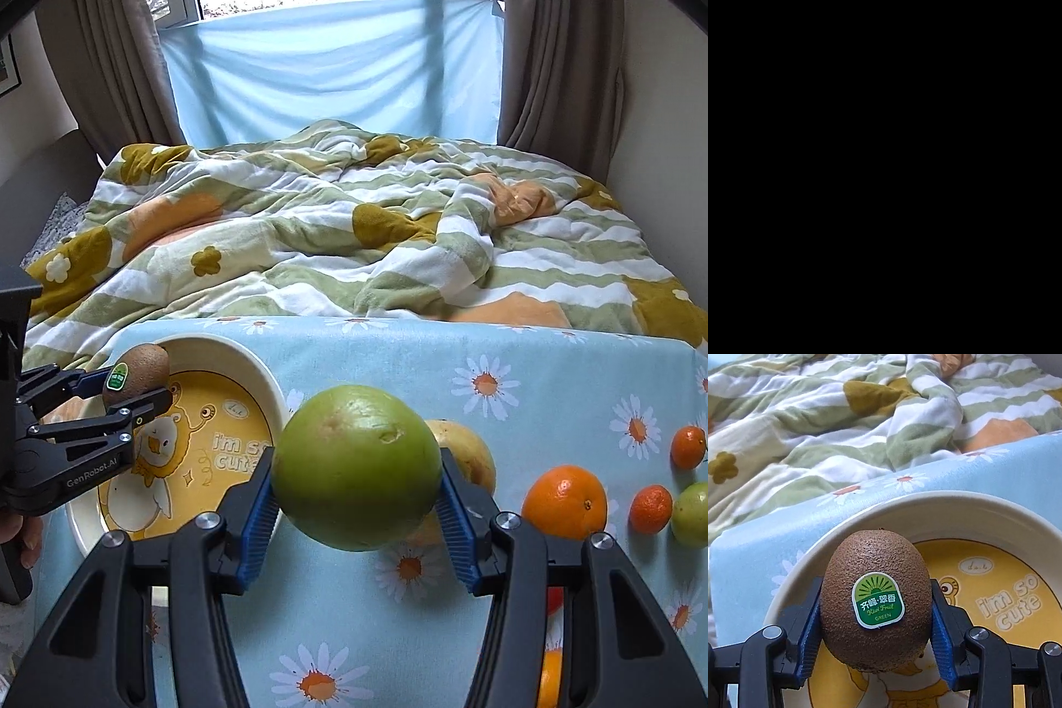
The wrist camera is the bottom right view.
1. Width of the brown kiwi at [877, 603] greater than 0.08 metres?
(A) No
(B) Yes
(A)
2. Give me the range from the camera to the brown kiwi at [877, 603].
(A) 0.087 metres
(B) 0.133 metres
(A)
